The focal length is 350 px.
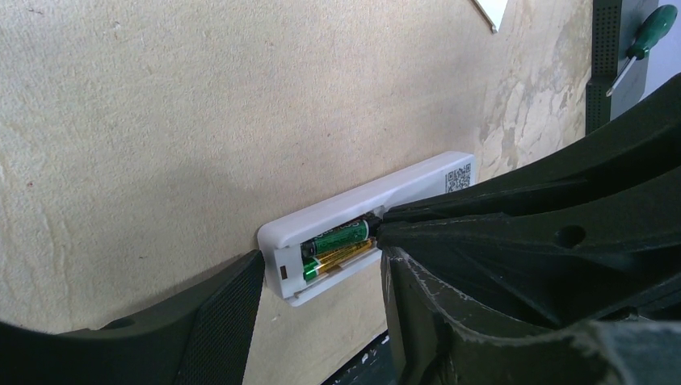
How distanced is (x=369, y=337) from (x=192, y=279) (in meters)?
0.131

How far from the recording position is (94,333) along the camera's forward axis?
0.065 meters

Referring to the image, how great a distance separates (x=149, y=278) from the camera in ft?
0.421

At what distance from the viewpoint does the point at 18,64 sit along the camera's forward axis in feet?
0.313

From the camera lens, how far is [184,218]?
13.2 cm

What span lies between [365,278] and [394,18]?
0.483 ft

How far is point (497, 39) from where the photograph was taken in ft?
0.829

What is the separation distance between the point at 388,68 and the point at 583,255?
129 millimetres

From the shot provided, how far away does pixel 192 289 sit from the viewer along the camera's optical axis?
0.100 metres

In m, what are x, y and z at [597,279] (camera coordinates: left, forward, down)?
(-0.089, 0.117, 0.030)

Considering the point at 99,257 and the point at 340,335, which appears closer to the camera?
the point at 99,257

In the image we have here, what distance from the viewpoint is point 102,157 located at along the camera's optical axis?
11.1 centimetres

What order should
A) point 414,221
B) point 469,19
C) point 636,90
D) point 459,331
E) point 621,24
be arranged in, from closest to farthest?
point 459,331
point 414,221
point 469,19
point 621,24
point 636,90

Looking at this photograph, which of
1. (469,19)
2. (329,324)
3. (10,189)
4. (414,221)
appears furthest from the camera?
(469,19)

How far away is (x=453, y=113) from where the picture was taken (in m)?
0.236

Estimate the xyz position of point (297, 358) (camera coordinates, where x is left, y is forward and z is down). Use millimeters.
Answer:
(23, 187, 90)

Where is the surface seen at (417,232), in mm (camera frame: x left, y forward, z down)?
(-32, 146, 17)

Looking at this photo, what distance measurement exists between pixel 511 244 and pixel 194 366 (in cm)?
10.4

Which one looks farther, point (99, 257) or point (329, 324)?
point (329, 324)

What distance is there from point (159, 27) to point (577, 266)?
166mm

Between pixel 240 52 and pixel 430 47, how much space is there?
0.122m

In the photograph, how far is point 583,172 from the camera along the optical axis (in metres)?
0.119

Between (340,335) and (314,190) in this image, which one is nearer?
(314,190)
